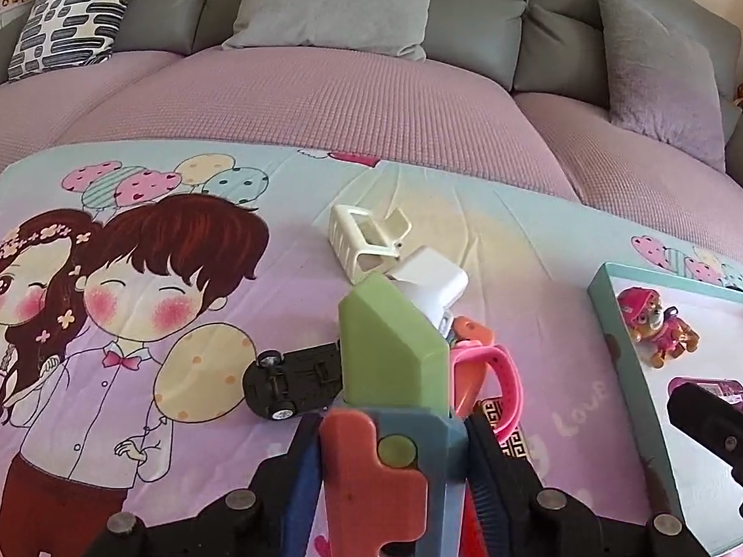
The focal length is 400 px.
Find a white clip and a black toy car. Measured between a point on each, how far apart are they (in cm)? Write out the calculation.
White clip: at (365, 245), depth ~ 25.3 cm
Black toy car: at (302, 380), depth ~ 19.7 cm
Gap in the image plane ~ 8.3 cm
Depth gap = 25.3 - 19.7 = 5.6 cm
Total distance = sqrt(gap in the image plane**2 + depth gap**2) = sqrt(8.3**2 + 5.6**2) = 10.0 cm
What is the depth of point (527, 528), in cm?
7.1
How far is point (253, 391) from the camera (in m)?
0.190
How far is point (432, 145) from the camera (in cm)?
44.6
